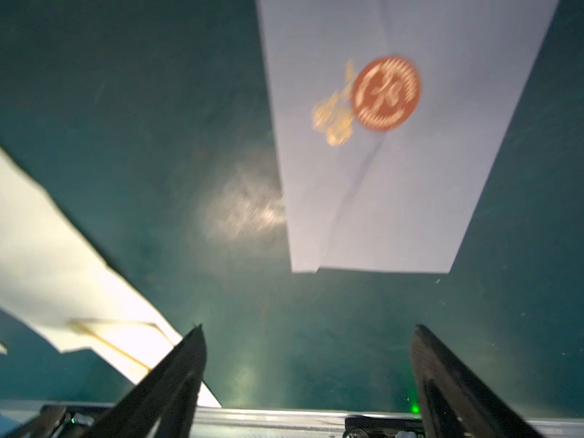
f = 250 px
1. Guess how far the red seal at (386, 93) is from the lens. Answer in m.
0.107 metres.
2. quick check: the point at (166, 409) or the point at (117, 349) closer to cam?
The point at (166, 409).
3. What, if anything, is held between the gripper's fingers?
Nothing is held between the gripper's fingers.
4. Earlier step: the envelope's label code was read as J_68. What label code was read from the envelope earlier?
J_68
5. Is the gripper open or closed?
It is open.
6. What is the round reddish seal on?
The pale grey-blue envelope.
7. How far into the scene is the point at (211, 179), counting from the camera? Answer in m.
0.151 metres.
